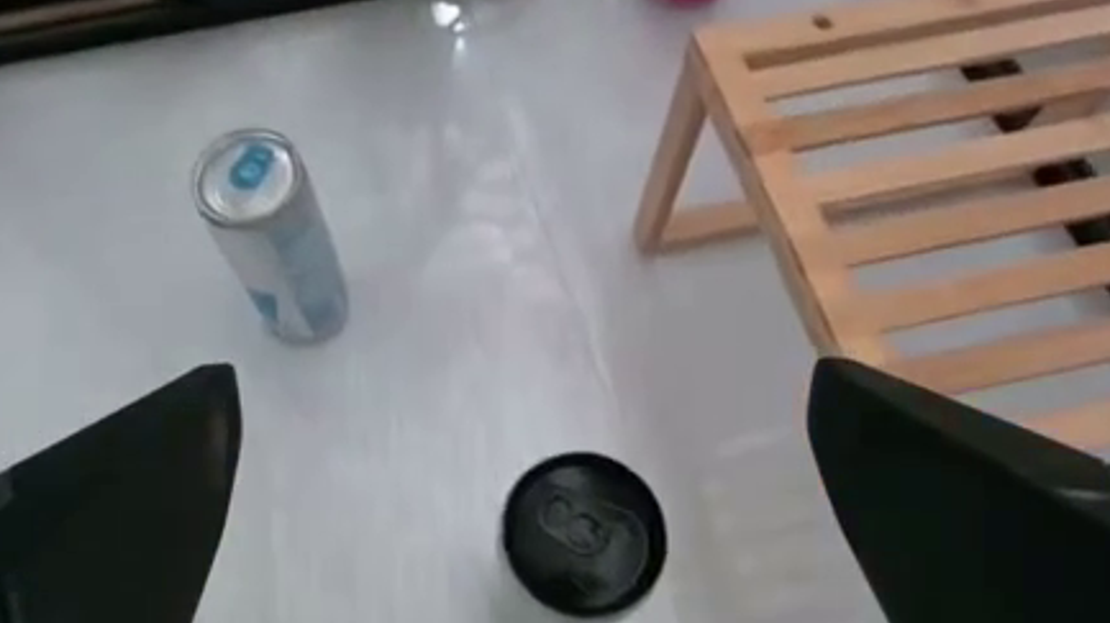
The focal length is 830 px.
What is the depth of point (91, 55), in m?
0.603
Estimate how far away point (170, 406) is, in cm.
9.0
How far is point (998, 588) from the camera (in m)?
0.075
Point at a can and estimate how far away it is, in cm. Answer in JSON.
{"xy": [252, 183], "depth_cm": 37.6}
